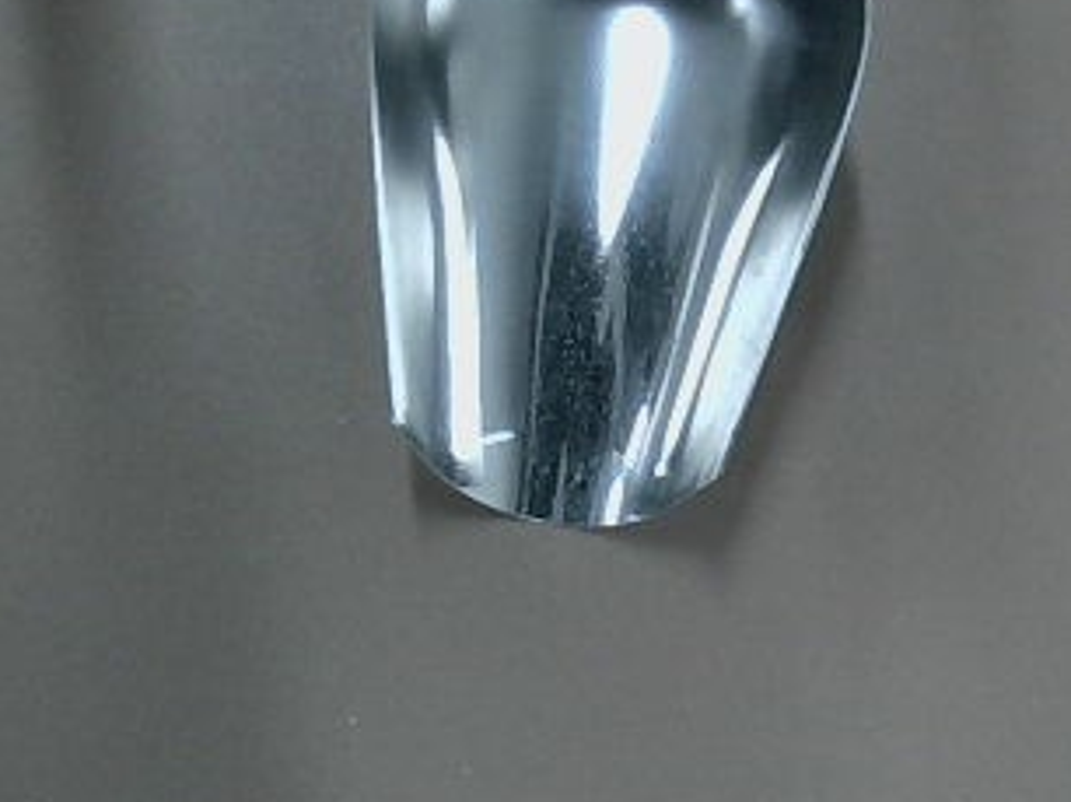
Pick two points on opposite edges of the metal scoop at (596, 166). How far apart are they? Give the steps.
Actual size ~ 9.1 cm
Endpoints: (376, 166), (834, 166)
Size in the image = 834 - 376 = 458 px
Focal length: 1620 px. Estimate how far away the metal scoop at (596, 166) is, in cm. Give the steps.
Depth = focal length * actual size / size in the image = 1620 * 9.1 / 458 = 32.2 cm
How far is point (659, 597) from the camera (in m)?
0.348
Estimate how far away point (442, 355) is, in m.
0.326
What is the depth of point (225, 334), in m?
0.345
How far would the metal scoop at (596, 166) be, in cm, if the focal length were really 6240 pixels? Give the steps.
Depth = focal length * actual size / size in the image = 6240 * 9.1 / 458 = 124.0 cm
